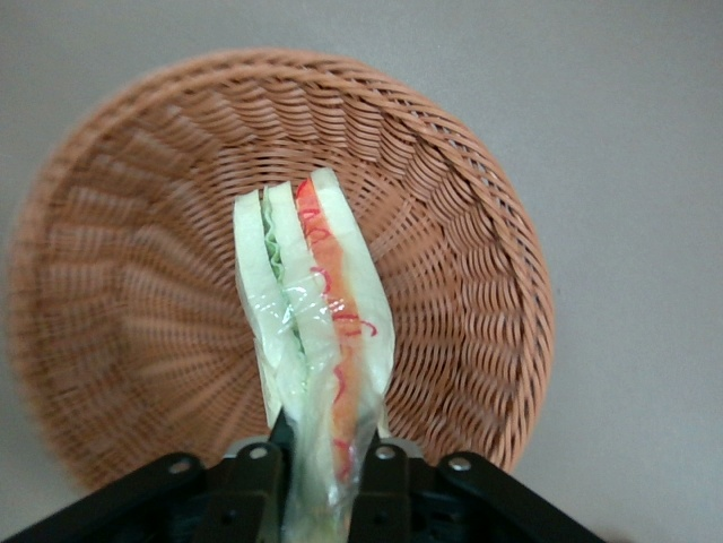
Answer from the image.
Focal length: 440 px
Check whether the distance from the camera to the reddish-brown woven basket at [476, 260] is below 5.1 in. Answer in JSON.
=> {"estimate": false}
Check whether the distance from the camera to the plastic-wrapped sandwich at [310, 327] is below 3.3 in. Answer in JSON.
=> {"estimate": false}
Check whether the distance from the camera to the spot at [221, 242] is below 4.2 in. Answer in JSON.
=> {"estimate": false}
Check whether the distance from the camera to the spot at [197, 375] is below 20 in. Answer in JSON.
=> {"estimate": true}
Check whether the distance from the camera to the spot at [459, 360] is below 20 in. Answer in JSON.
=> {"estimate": true}
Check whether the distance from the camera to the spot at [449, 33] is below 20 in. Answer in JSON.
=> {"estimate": true}
